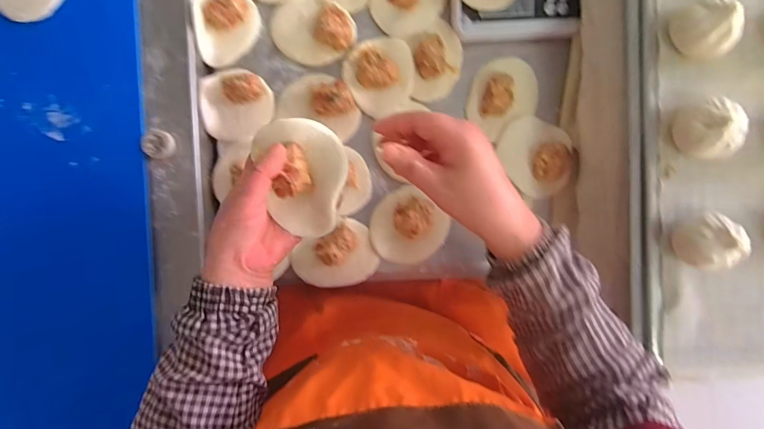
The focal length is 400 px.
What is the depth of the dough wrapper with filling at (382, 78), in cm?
46.7
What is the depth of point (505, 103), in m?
0.464
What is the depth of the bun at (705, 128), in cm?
37.1
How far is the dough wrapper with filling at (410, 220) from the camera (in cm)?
47.3
